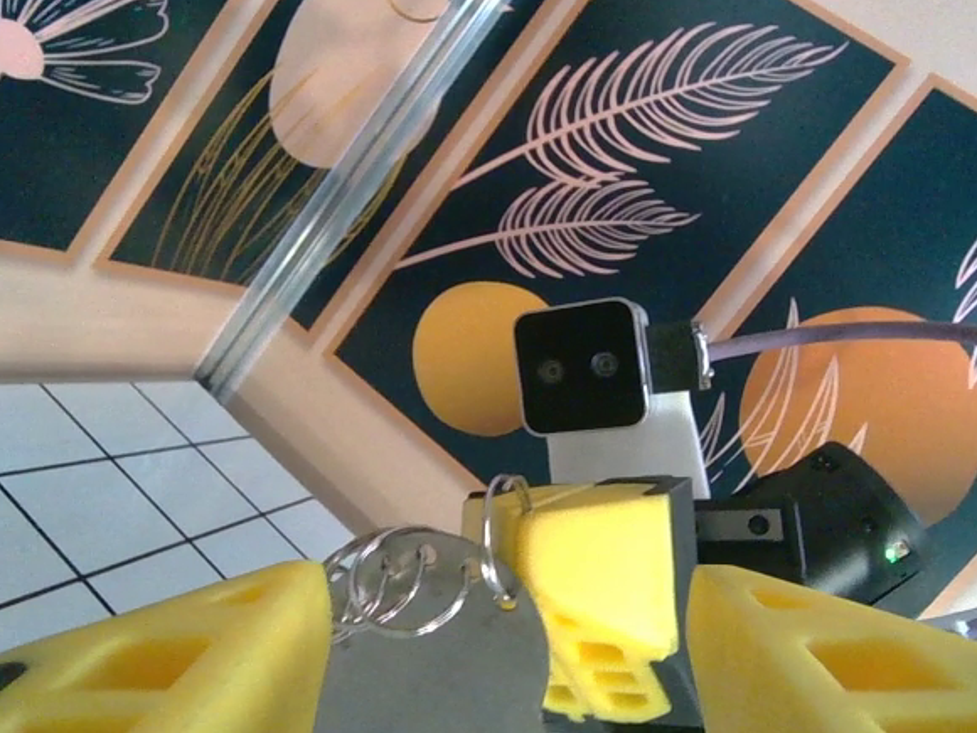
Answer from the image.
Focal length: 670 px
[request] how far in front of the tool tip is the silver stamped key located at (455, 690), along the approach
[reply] The silver stamped key located at (455, 690) is 1.1 centimeters ahead.
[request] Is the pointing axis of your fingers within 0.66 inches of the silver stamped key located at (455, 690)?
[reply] No.
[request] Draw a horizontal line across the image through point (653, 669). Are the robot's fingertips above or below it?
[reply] In the image, the robot's fingertips are above point (653, 669).
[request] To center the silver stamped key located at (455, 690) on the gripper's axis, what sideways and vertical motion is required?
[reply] The sideways and vertical offset from the gripper's axis to the silver stamped key located at (455, 690) is 0.9 centimeters to the left and 3.4 centimeters down.
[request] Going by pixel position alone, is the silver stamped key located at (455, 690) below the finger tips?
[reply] Yes.
